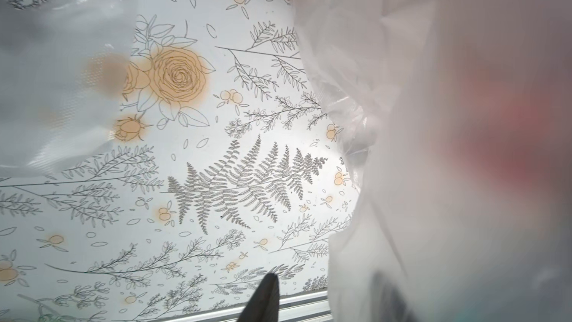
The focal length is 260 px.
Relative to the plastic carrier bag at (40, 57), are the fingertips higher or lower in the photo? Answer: The fingertips are lower in the photo.
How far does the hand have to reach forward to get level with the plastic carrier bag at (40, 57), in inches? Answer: Looking down the gripper's axis, the fingertips are behind the plastic carrier bag at (40, 57) by 4.5 inches.
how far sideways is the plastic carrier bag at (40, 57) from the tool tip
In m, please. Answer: The lateral shift required before the jaws line up with the plastic carrier bag at (40, 57) is 0.190 meters left.
